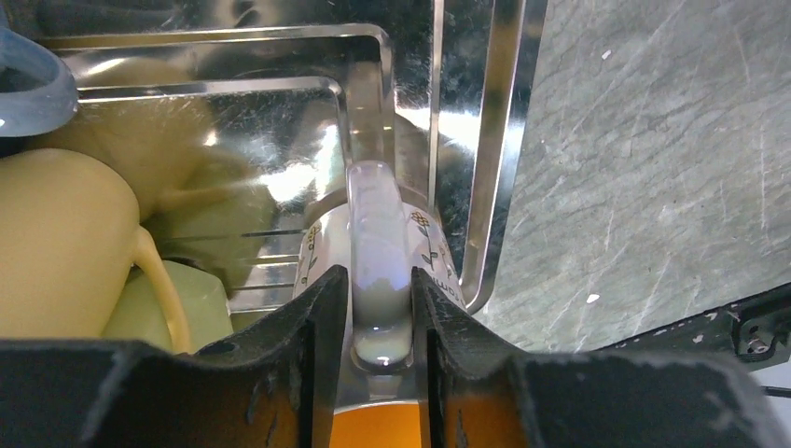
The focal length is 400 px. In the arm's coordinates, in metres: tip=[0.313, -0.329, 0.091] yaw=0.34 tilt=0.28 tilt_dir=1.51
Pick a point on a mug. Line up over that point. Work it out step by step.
Mug: at (75, 238)
Going straight down, the gripper lands at: (378, 273)
Offset right in the picture ≈ -0.119 m
Offset up in the picture ≈ 0.004 m
Picture right, in the arm's axes = (cos(yaw), sin(yaw)) = (cos(0.34), sin(0.34)) = (0.943, 0.333)
Picture up, in the arm's axes = (-sin(yaw), cos(yaw)) = (-0.333, 0.943)
Move = offset right * picture right + offset up * picture up = -0.119 * (0.943, 0.333) + 0.004 * (-0.333, 0.943) = (-0.114, -0.036) m
New position = tip + move = (0.313, -0.329) + (-0.114, -0.036) = (0.199, -0.365) m
Length of the move = sqrt((-0.114)^2 + (-0.036)^2) = 0.120 m
Lined up to begin with (within 0.02 m)? 0.120 >= 0.02, so no
